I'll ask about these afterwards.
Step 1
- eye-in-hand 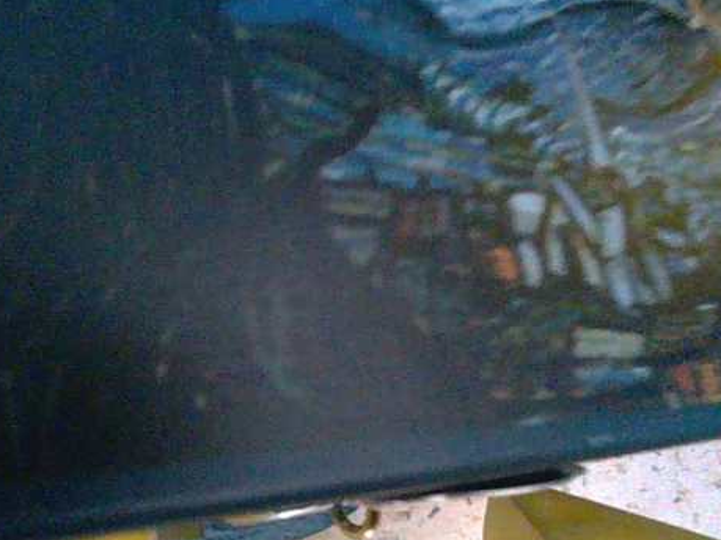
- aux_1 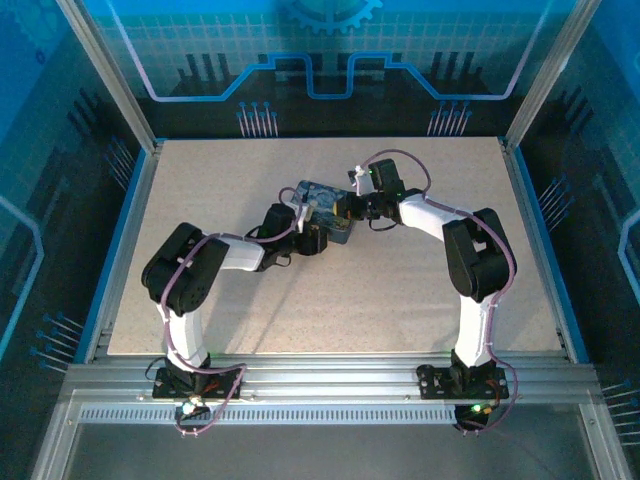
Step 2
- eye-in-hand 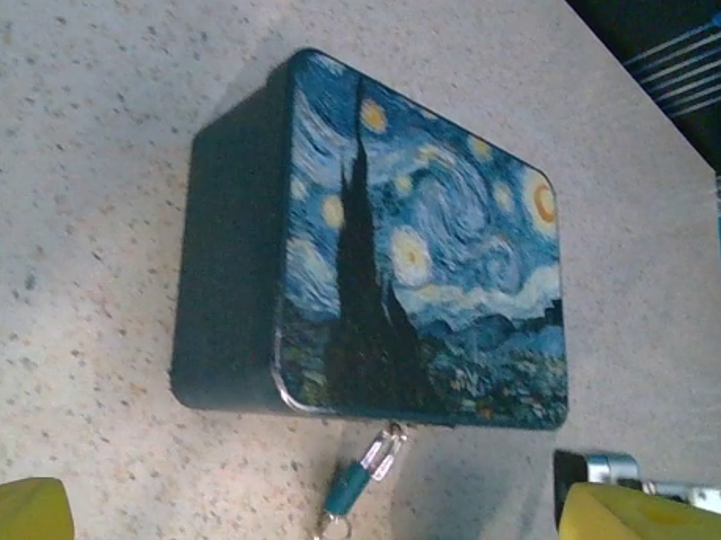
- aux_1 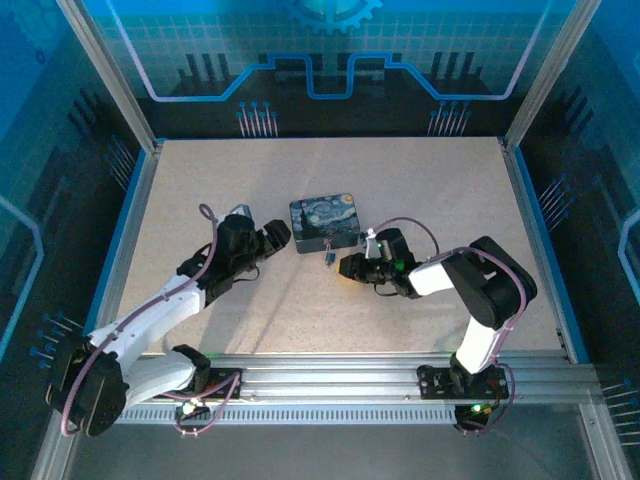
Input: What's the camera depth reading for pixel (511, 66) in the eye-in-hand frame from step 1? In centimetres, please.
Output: The depth is 5.6cm.
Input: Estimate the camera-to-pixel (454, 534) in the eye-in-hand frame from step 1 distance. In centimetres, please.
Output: About 12.5cm from the camera.
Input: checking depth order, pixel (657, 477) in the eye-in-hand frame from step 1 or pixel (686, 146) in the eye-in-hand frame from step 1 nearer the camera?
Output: Going with pixel (686, 146) in the eye-in-hand frame from step 1.
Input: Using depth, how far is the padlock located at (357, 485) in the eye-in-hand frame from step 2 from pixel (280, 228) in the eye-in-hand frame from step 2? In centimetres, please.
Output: The distance is about 12.8cm.
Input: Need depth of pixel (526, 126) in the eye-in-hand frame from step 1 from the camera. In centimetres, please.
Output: Its depth is about 5.4cm.
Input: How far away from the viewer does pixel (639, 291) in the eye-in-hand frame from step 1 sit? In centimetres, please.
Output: Pixel (639, 291) in the eye-in-hand frame from step 1 sits about 5.5cm away.
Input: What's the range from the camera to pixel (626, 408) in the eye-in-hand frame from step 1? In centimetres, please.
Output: That's 5.0cm.
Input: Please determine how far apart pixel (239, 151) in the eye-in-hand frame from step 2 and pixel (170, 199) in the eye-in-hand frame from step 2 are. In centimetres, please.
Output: Close to 4.6cm.
